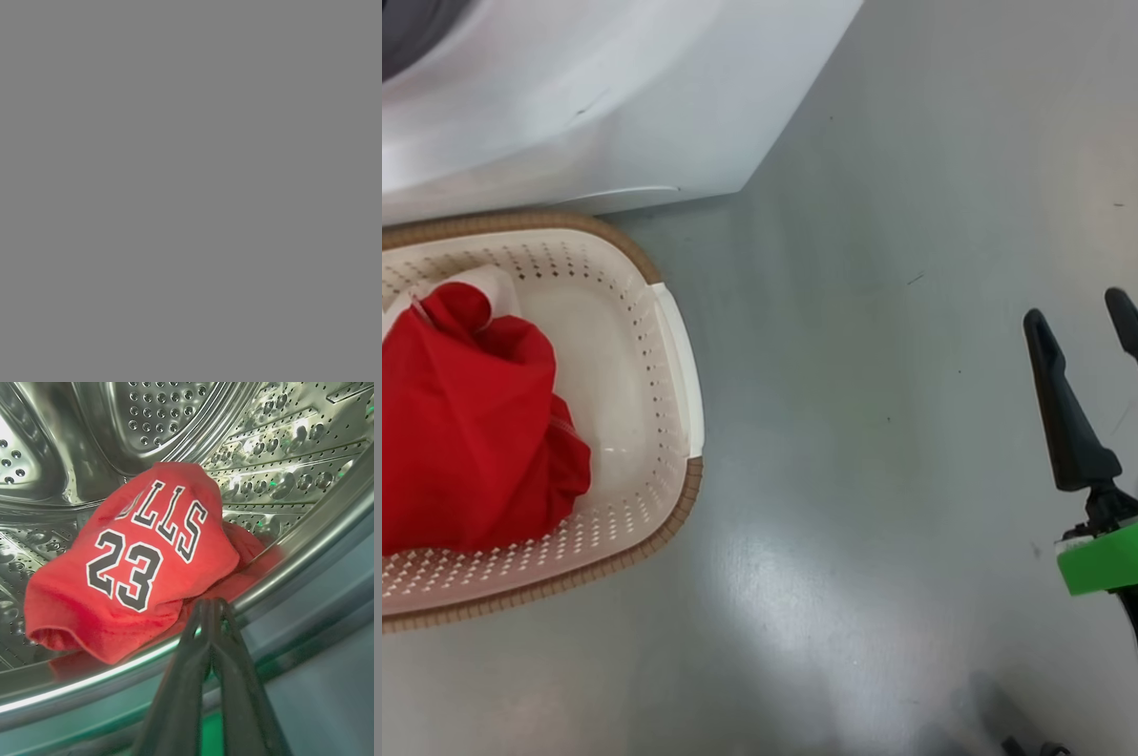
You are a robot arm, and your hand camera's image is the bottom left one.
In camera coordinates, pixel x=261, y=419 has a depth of 0.255m.
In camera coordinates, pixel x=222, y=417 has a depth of 0.286m.
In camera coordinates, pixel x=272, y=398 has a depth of 0.246m.
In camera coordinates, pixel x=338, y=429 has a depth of 0.196m.
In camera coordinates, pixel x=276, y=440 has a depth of 0.242m.
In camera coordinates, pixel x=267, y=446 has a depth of 0.249m.
